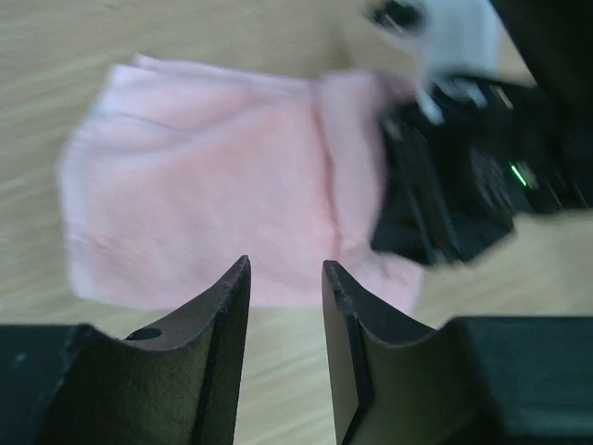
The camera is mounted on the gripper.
Q: What forward advance puts the fingertips level with the pink towel at <198, 166>? Reply in plain English.
A: Roughly 14.9 centimetres.
Q: Does the end effector need a leftward or rightward shift to align with the pink towel at <198, 166>? Reply in plain English.
A: For the pink towel at <198, 166>, it's left.
